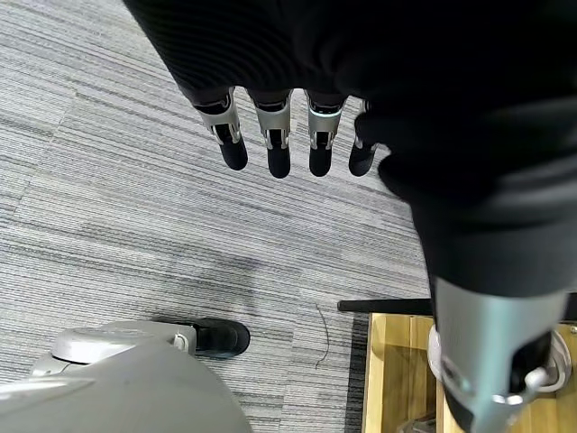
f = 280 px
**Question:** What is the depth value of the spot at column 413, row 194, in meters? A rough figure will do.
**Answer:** 0.06 m

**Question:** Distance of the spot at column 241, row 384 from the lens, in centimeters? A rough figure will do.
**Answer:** 58 cm

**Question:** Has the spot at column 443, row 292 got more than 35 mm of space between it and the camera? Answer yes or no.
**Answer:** yes

